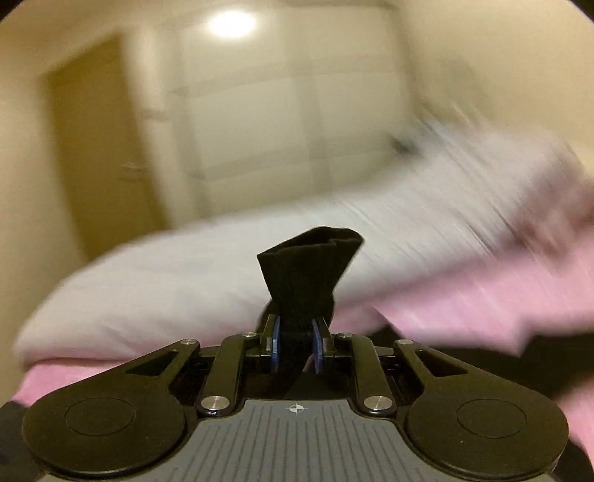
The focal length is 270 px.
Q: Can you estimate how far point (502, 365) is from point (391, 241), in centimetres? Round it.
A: 32 centimetres
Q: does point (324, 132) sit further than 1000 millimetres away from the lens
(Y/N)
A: Y
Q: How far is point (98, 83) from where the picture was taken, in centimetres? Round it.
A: 124 centimetres
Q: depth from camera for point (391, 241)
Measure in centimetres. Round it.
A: 52 centimetres
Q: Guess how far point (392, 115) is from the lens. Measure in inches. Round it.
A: 68 inches
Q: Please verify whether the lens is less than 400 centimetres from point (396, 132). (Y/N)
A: Y
